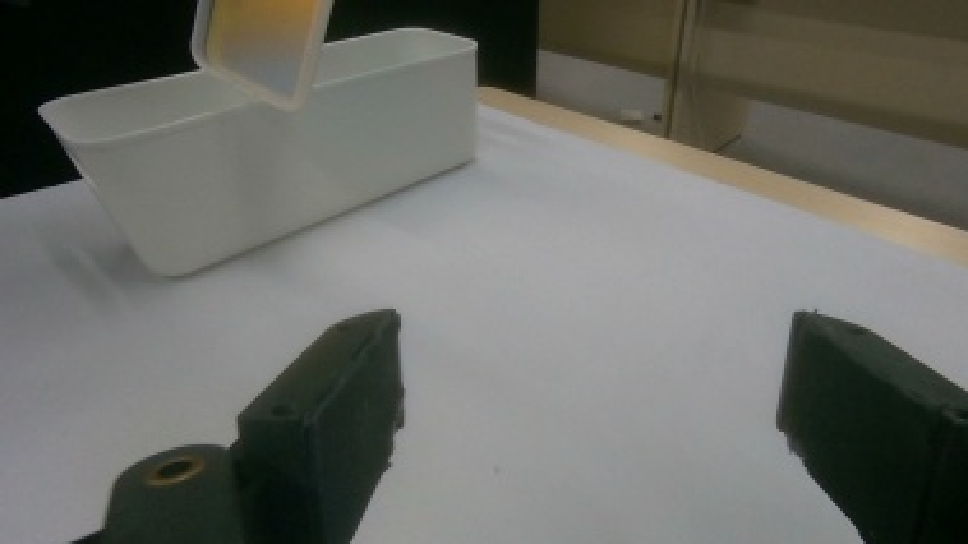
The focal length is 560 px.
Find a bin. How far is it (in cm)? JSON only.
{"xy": [274, 141], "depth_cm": 34.4}
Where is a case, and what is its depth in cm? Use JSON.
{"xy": [261, 44], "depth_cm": 29.2}
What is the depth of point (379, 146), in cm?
39.8
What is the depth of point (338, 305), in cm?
32.6
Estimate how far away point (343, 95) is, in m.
0.363
